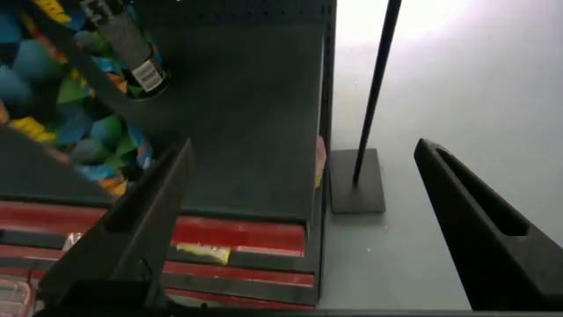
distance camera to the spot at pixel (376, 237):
115.2 centimetres
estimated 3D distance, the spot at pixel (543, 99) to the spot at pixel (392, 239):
99.1 centimetres
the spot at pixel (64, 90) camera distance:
19.1 centimetres
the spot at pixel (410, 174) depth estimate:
125.0 centimetres
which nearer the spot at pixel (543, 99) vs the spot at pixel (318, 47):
The spot at pixel (318, 47)
